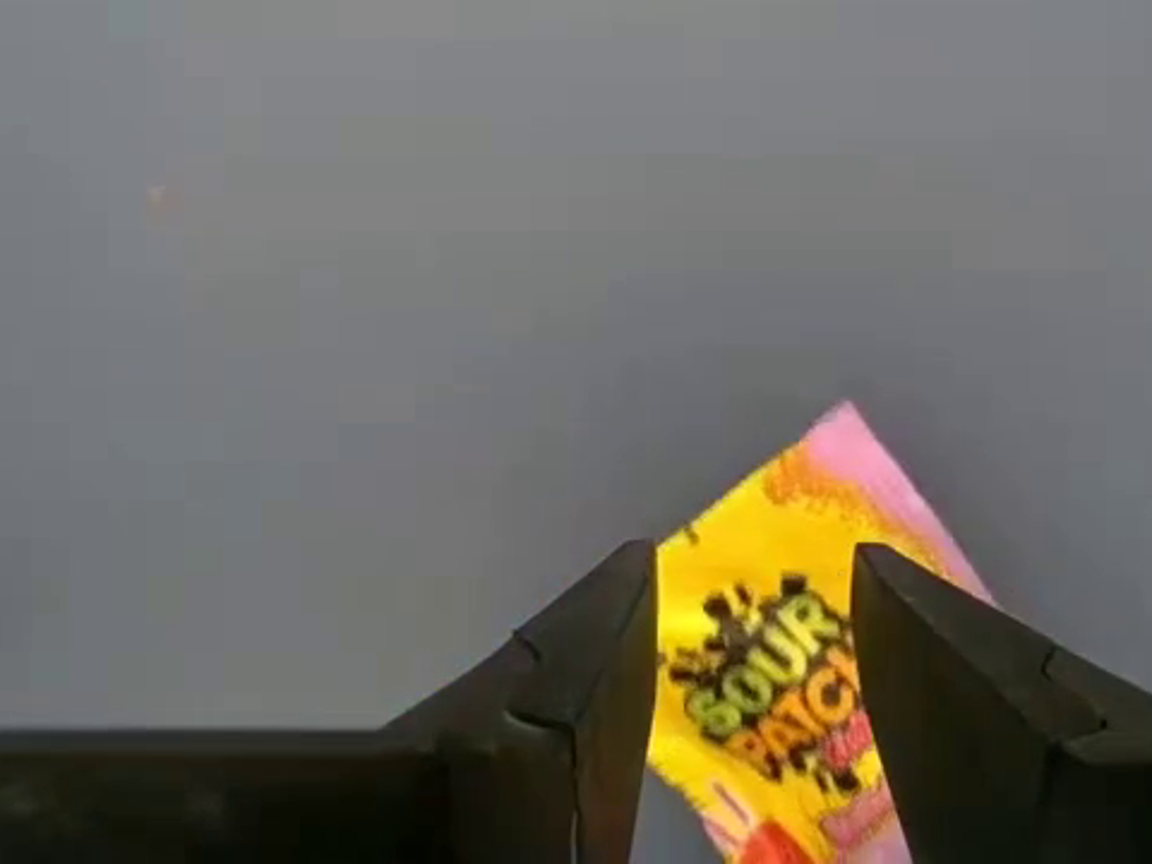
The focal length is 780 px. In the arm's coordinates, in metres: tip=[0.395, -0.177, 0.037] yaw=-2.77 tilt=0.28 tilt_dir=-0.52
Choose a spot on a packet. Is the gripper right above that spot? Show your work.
Packet: pixel (754, 649)
Spot straight below the gripper: (778, 522)
Offset right in the picture ≈ -0.004 m
Offset up in the picture ≈ -0.023 m
Picture right, in the arm's axes = (cos(yaw), sin(yaw)) = (cos(-2.77), sin(-2.77)) = (-0.932, -0.363)
Picture up, in the arm's axes = (-sin(yaw), cos(yaw)) = (0.363, -0.932)
Move = offset right × picture right + offset up × picture up = -0.004 × (-0.932, -0.363) + (-0.023) × (0.363, -0.932) = (-0.005, 0.023) m
New position = tip + move = (0.395, -0.177) + (-0.005, 0.023) = (0.390, -0.154) m
Length of the move = √((-0.005)² + 0.023²) = 0.024 m
Lined up (within 0.02 m)? 0.024 ≥ 0.02, so no
